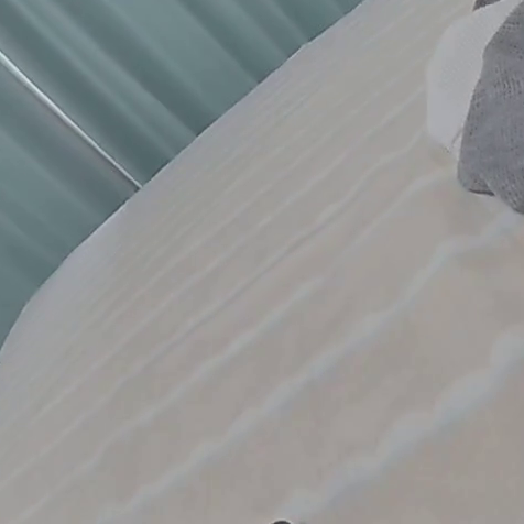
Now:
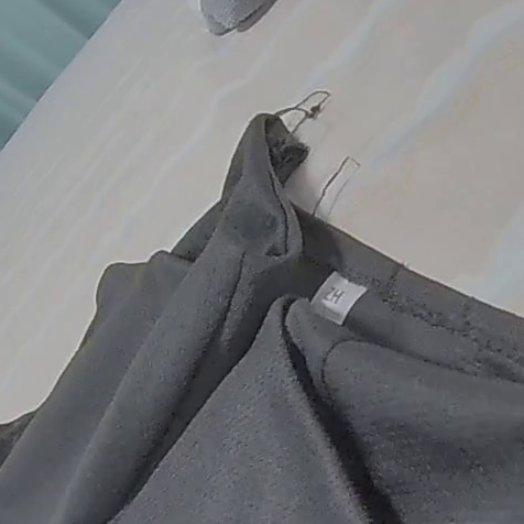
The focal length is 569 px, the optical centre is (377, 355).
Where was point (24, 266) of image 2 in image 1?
[165, 422]
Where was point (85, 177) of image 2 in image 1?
[260, 330]
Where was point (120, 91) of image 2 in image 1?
[310, 203]
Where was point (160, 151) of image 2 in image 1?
[395, 381]
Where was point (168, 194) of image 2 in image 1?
[425, 501]
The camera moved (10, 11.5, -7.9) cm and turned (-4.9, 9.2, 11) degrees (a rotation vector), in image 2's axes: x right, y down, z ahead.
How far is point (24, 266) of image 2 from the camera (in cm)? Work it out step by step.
Same point in image 1: (165, 422)
Lens distortion: too large to triangulate
Depth: about 40.9 cm
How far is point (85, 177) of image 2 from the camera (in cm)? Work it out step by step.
Same point in image 1: (260, 330)
Lens distortion: too large to triangulate
Depth: about 40.8 cm
